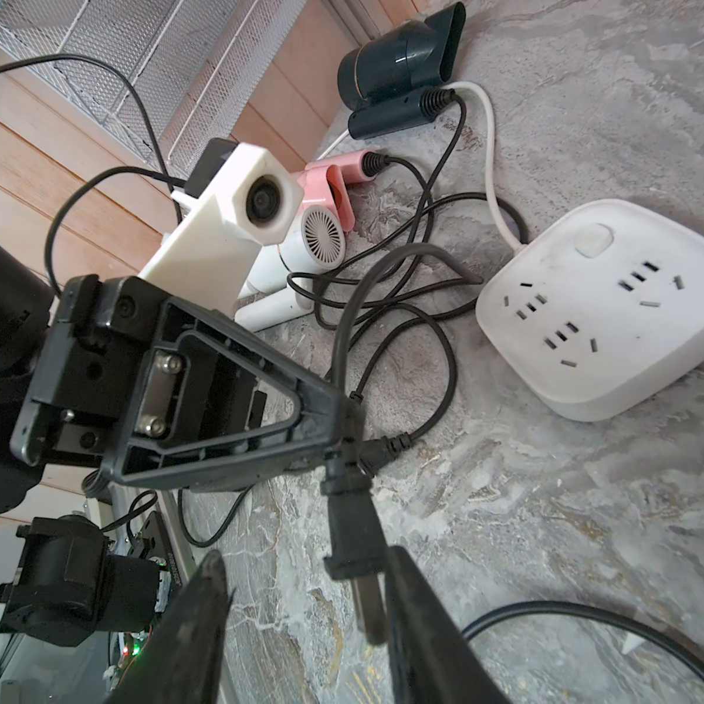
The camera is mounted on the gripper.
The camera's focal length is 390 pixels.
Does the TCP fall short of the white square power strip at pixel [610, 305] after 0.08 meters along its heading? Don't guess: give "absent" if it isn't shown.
yes
